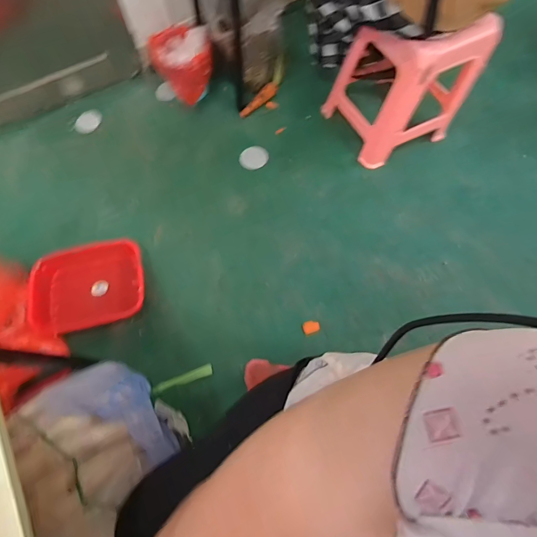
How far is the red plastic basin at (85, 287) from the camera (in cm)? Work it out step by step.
Endpoints: (27, 303), (144, 276)
Physical span ≈ 42.9 cm
Span in the image = √((144 − 27)² + (303 − 276)²) = 120 px
Focal length ≈ 320 px
Depth = focal length × physical span ÷ span in the image = 320 × 42.9 ÷ 120 = 114.4 cm
